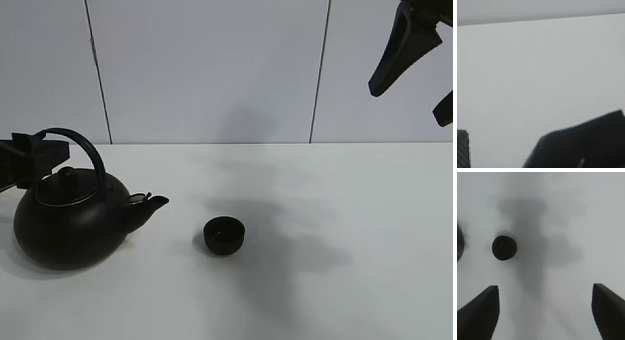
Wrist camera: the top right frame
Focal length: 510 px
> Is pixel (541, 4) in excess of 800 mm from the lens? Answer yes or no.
No
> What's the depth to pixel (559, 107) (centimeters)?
About 40.7 cm from the camera.
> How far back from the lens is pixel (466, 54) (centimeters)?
About 45.0 cm.
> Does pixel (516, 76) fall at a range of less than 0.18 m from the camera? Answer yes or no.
No
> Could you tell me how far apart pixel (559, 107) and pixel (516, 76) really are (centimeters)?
The distance is about 5.0 cm.
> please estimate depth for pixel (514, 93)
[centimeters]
Looks like 41.5 cm.
